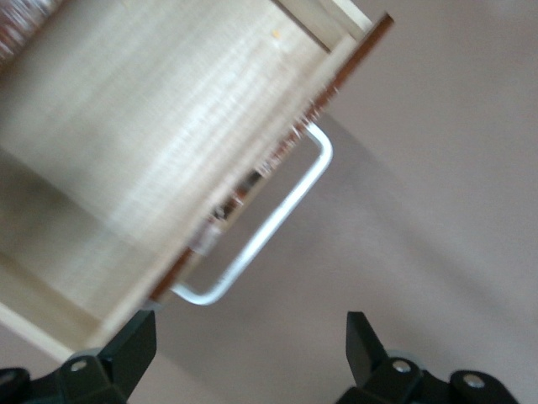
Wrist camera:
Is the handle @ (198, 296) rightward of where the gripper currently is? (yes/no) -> No
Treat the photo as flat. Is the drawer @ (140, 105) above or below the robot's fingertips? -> The drawer @ (140, 105) appears above the robot's fingertips in the photo.
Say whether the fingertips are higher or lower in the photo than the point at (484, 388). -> The fingertips are higher in the photo.
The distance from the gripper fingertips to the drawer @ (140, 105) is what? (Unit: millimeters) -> Around 219 millimeters to the drawer @ (140, 105).
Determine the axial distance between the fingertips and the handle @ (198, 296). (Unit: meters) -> Something like 0.085 meters.
